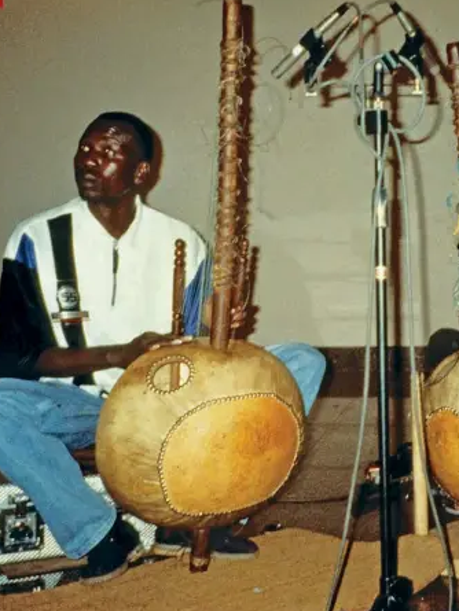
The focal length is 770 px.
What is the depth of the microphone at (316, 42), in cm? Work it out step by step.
Edge pixels: (346, 2), (279, 77)
Actual size across the view: about 27.4 cm
Size in the image = sqrt((346 - 279)^2 + (77 - 2)^2) = 101 px
Depth = focal length * actual size / size in the image = 770 * 27.4 / 101 = 208.9 cm
